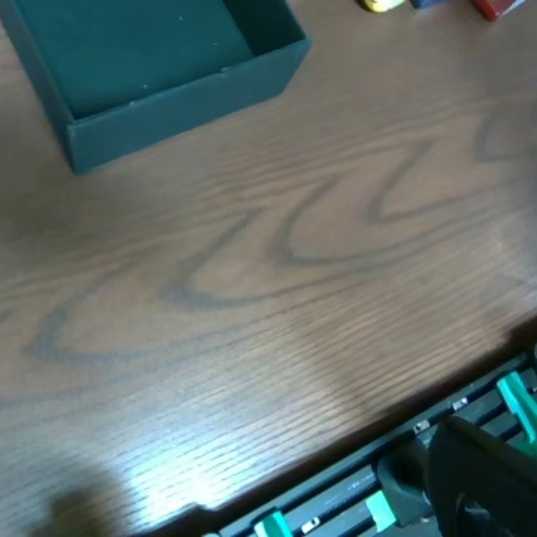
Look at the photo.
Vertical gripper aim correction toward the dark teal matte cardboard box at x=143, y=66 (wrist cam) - up
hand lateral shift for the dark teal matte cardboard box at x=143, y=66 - left by 5.1 cm
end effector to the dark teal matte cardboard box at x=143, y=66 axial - 39.2 cm
